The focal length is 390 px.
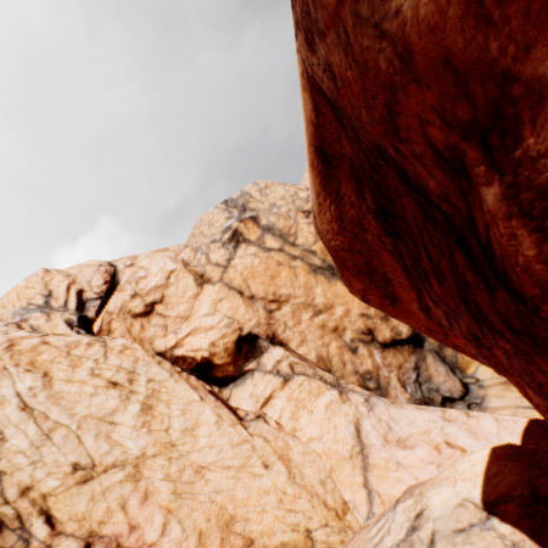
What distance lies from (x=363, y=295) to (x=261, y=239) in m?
20.5

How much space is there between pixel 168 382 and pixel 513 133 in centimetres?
1833

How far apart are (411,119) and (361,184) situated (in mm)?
1611

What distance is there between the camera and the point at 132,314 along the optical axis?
884 inches

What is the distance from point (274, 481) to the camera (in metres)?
13.8

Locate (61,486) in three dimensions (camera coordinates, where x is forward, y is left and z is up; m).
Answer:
(12.07, 7.24, -7.23)

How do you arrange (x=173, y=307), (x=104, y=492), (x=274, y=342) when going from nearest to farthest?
(x=104, y=492) < (x=274, y=342) < (x=173, y=307)

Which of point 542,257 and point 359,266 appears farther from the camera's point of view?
point 359,266

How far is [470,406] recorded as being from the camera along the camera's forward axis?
21.9 metres

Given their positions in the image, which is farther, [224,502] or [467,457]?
[224,502]

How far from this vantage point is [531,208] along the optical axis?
191 centimetres

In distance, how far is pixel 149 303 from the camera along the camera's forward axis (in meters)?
23.0

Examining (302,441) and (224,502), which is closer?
(224,502)

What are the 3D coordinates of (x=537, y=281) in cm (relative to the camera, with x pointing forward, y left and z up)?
(212, -136, -6)

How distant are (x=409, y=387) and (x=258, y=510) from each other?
1236 cm

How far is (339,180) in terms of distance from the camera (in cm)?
402

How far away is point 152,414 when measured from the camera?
16.2 m

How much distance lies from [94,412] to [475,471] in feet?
45.6

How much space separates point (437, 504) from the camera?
879 cm

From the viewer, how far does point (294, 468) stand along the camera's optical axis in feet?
47.6

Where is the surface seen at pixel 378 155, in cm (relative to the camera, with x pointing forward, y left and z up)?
(304, -75, 85)

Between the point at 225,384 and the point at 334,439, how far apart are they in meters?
7.29

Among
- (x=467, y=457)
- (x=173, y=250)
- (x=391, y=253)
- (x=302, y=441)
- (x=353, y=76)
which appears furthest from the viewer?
(x=173, y=250)
